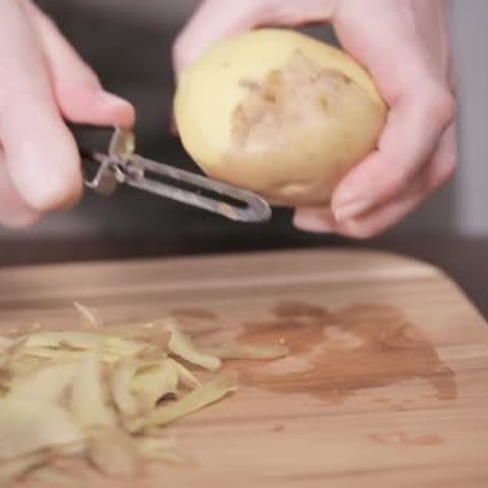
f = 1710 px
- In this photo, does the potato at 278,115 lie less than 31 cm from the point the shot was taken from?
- No
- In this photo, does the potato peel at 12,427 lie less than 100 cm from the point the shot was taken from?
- Yes
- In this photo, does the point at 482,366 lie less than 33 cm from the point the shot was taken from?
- No
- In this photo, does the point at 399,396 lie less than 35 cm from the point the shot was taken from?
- No
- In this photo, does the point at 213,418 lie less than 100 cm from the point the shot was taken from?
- Yes
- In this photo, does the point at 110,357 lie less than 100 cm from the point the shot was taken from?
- Yes
